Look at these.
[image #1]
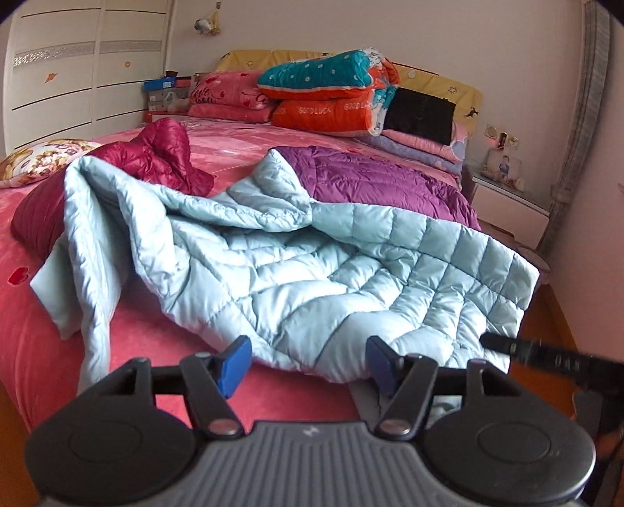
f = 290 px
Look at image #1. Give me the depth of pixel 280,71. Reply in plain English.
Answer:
Pixel 280,71 has a depth from the camera of 128 centimeters.
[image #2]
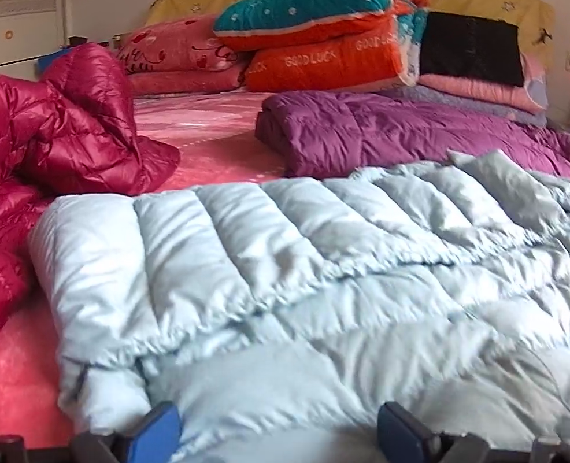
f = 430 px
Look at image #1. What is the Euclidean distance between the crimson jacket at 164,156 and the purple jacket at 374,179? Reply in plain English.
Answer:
The vector from the crimson jacket at 164,156 to the purple jacket at 374,179 has a length of 43 centimeters.
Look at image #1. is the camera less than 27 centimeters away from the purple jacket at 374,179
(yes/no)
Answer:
no
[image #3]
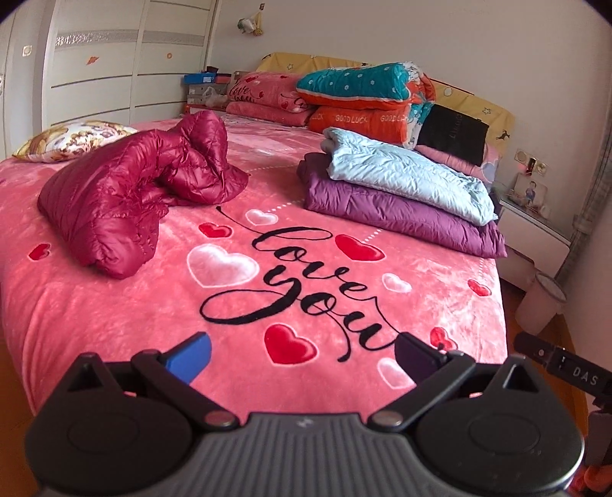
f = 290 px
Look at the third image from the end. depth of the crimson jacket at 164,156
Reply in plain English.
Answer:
The z-distance from the camera to the crimson jacket at 164,156 is 44 centimeters.
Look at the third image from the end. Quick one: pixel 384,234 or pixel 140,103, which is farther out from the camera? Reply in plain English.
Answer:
Depth comparison of pixel 140,103 and pixel 384,234: the farther is pixel 140,103.
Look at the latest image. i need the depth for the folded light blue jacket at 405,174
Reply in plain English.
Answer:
The distance from the camera to the folded light blue jacket at 405,174 comes out to 54 centimeters.
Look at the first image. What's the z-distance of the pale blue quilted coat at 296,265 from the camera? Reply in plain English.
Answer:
The distance from the camera to the pale blue quilted coat at 296,265 is 33 centimeters.
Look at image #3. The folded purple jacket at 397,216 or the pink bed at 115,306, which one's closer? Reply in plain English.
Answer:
Looking at the pink bed at 115,306 and the folded purple jacket at 397,216, the camera sits closer to the pink bed.
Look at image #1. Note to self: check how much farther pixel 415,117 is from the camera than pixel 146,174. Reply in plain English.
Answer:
Pixel 415,117 is farther from the camera than pixel 146,174 by 88 centimeters.
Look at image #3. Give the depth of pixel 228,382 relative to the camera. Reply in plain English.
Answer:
From where the picture was taken, pixel 228,382 is about 23 centimeters away.
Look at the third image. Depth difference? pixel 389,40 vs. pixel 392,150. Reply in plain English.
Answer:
Pixel 389,40 is more remote from the camera than pixel 392,150 by 84 centimeters.
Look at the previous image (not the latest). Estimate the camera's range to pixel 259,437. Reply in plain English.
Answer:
Measured from the camera, pixel 259,437 is 14 centimeters away.
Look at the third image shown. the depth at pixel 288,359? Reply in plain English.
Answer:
The z-distance from the camera to pixel 288,359 is 27 centimeters.
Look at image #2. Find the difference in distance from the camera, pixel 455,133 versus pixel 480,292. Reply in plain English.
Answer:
The camera's distance to pixel 455,133 is greater than its distance to pixel 480,292 by 28 centimeters.
